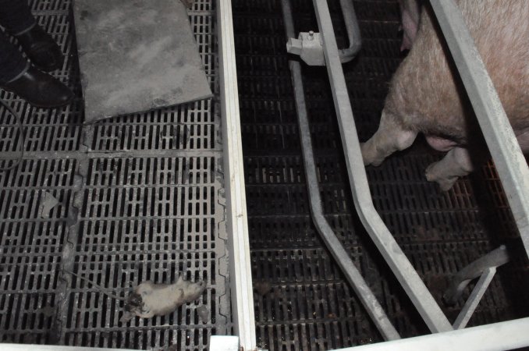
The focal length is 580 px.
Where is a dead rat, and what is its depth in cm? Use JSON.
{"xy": [154, 297], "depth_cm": 172.6}
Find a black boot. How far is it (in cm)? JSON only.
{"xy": [41, 49], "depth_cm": 199.8}
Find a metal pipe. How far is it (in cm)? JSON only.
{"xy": [474, 272], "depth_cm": 176.0}
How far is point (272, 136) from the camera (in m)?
2.255
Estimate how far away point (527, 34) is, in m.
1.575
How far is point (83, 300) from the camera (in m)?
1.724
